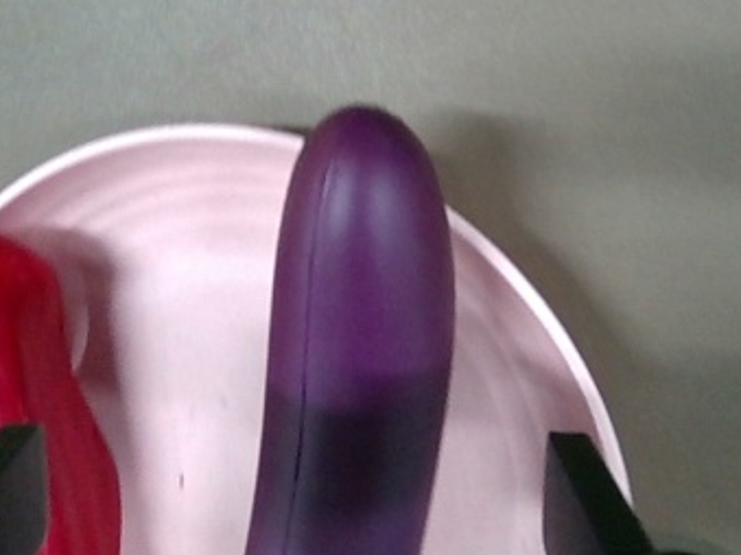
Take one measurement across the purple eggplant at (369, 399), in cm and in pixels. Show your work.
True size ≈ 3.5 cm
Edge pixels: (266, 386), (444, 409)
Size in the image = √((444 - 266)² + (409 - 386)²) = 179 px
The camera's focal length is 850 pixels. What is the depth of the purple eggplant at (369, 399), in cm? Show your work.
Depth = focal length · true size / size in the image = 850 · 3.5 / 179 = 16.6 cm
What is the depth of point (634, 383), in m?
0.209
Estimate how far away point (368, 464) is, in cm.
15.9
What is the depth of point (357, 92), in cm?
21.8
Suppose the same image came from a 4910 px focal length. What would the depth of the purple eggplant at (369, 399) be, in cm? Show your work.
Depth = focal length · true size / size in the image = 4910 · 3.5 / 179 = 96.0 cm
